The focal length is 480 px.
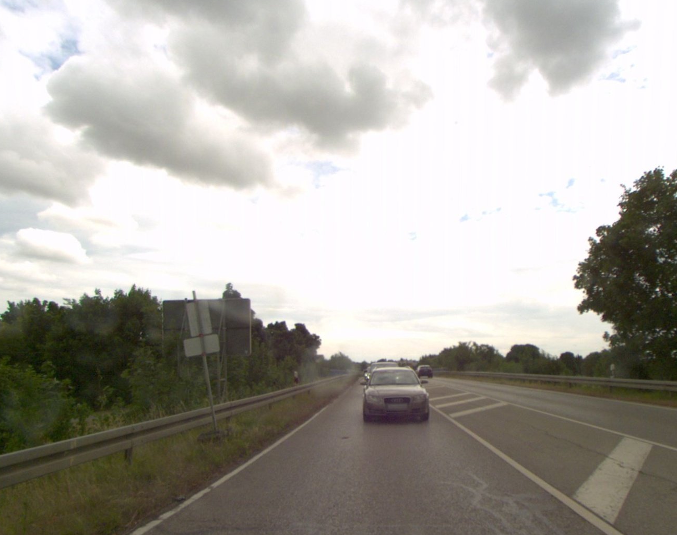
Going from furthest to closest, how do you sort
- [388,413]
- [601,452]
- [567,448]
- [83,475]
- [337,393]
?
[337,393] → [388,413] → [567,448] → [601,452] → [83,475]

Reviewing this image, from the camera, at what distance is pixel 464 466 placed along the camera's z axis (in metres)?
6.85

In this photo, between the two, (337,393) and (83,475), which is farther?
(337,393)

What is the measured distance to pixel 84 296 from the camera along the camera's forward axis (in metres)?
36.9

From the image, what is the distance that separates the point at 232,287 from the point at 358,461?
27204mm

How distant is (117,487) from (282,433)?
505 centimetres

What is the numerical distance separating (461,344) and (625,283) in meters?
48.8

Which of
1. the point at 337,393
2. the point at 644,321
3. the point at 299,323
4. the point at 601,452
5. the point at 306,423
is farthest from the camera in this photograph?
the point at 299,323

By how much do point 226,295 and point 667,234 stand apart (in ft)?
83.8

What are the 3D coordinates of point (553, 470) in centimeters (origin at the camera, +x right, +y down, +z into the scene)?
(320, 295, 637)

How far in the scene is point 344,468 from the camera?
23.0ft

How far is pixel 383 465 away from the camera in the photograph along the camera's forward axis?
7133 mm

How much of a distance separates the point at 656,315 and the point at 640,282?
4.91ft

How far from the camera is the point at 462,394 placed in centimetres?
2214

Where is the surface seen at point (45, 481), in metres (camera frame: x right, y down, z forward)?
(-2.95, 2.17, 4.70)

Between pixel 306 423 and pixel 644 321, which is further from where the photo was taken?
pixel 644 321

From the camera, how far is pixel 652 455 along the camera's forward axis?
23.0 feet

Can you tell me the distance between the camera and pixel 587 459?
22.9 feet

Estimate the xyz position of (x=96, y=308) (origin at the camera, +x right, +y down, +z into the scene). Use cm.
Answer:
(-1730, 321, 3590)

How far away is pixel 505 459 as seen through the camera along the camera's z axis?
721cm

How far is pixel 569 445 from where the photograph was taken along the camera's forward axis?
319 inches

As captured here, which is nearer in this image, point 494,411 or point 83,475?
point 83,475

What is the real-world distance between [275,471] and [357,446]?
8.01 feet
